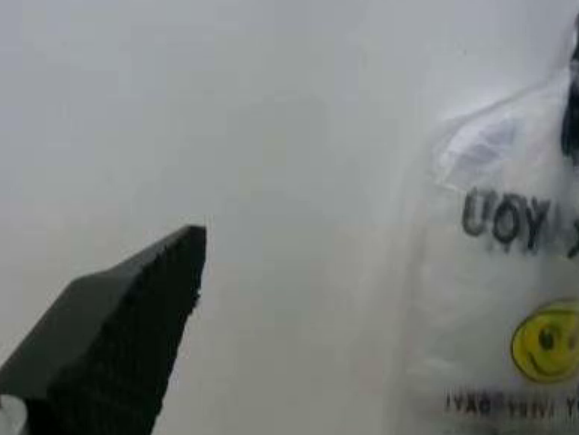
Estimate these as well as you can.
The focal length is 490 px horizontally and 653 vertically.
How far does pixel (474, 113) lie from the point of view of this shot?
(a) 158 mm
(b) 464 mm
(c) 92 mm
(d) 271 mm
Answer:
b
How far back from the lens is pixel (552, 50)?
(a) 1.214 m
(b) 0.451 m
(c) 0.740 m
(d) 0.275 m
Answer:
b
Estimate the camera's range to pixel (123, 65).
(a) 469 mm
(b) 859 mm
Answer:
a
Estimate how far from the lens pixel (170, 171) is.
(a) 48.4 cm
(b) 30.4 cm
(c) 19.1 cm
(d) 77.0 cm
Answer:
a
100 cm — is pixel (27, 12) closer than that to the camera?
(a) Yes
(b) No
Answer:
a
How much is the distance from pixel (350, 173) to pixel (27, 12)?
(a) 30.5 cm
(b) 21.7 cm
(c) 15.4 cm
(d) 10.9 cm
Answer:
a
